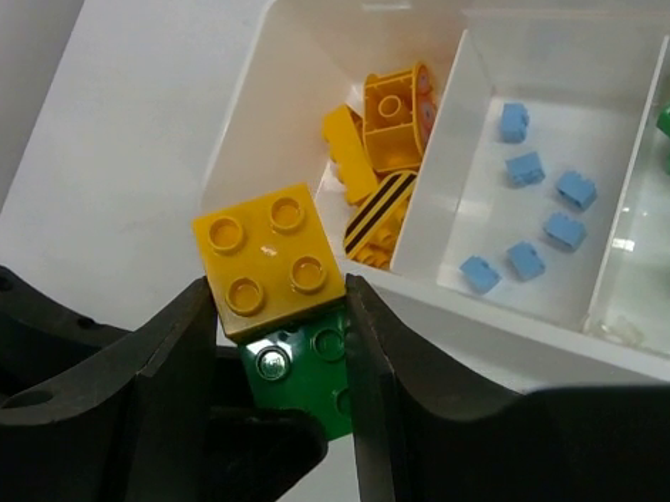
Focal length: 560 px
Determine the physical width of the yellow brick at pixel [272, 269].
Options: 1 centimetre | 3 centimetres | 2 centimetres
3 centimetres
For my depth test, please say which of the white tray at pixel [593, 57] and the yellow brick at pixel [272, 269] is the farther object.
Options: the yellow brick | the white tray
the white tray
How far apart, point to point, are the yellow brick at pixel [272, 269] and the white tray at pixel [593, 57]?
Options: 21 centimetres | 37 centimetres
21 centimetres
